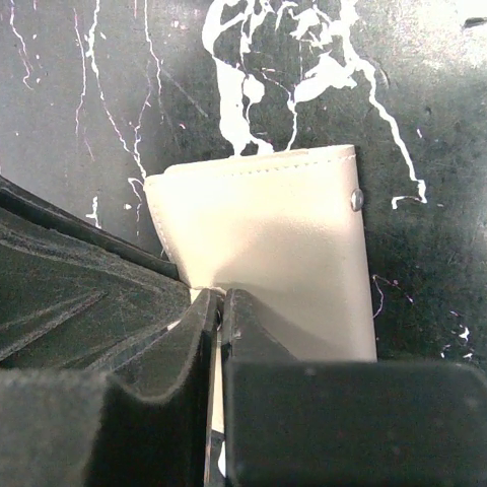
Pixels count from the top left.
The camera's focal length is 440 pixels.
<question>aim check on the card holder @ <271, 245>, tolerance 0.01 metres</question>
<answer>no</answer>
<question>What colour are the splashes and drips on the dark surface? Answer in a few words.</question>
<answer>Mostly white</answer>
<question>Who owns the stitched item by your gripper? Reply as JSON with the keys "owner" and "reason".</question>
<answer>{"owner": null, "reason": "The photo doesn't show who it belongs to, so I can't tell."}</answer>
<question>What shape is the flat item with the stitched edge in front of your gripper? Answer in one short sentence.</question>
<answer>It is roughly rectangular.</answer>
